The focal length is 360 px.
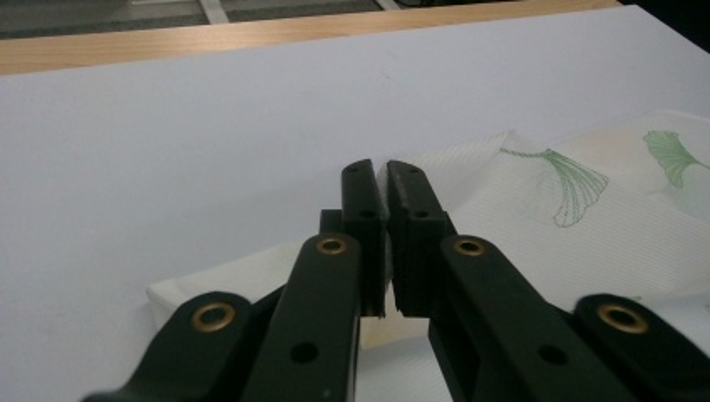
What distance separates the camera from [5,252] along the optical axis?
0.493ft

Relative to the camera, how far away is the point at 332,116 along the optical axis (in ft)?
0.763

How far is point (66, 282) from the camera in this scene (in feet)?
0.486

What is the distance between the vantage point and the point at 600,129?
0.284m

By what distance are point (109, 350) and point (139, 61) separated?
0.184 metres

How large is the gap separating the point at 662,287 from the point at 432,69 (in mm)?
206

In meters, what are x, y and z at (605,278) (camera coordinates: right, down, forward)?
(0.140, 0.043, 0.201)

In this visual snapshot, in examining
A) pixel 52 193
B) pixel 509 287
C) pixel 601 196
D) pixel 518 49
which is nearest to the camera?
pixel 509 287

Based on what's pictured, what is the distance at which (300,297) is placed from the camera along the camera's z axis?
64 millimetres

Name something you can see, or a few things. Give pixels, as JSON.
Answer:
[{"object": "cloth", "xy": [469, 168]}]

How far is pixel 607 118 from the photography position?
0.974 ft

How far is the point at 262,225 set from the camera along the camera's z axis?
18.0 cm

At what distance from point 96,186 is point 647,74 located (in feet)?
1.571

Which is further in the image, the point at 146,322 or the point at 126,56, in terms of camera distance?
the point at 126,56

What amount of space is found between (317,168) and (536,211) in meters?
0.134

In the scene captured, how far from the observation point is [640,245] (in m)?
0.216

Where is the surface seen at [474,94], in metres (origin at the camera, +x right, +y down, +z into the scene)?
(0.092, -0.082, 0.279)

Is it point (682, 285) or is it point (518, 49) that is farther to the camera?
point (518, 49)
